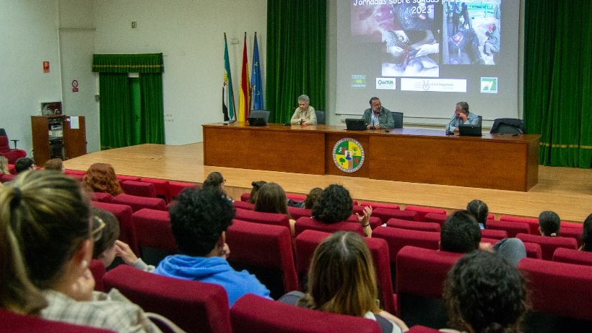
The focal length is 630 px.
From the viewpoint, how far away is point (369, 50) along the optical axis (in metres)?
10.5

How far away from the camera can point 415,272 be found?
8.37 ft

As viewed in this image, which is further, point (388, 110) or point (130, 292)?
point (388, 110)

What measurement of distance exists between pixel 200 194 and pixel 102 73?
12456 mm

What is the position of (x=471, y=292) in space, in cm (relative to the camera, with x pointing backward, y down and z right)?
(-163, 33, 46)

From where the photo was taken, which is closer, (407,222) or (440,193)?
(407,222)

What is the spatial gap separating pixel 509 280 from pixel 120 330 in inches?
38.4

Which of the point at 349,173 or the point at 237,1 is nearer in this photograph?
the point at 349,173

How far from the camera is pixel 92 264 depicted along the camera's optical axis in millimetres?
1940

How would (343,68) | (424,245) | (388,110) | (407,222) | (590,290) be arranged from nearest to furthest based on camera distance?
1. (590,290)
2. (424,245)
3. (407,222)
4. (388,110)
5. (343,68)

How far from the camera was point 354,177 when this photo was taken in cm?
824

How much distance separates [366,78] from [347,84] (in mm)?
387

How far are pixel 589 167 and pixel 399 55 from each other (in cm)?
332

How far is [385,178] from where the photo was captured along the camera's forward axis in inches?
314

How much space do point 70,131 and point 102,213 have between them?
11.0 meters

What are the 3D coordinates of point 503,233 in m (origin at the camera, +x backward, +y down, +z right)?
(-3.89, 0.41, 1.28)

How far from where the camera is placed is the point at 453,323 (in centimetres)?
173

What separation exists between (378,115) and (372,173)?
0.87 metres

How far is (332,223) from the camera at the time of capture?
3.57 meters

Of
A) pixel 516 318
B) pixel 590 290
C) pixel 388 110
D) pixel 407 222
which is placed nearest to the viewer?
pixel 516 318

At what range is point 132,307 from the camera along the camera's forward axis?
4.01 feet

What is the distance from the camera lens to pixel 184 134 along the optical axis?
1311cm

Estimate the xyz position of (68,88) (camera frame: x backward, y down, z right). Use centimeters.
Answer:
(-1347, -165, -480)
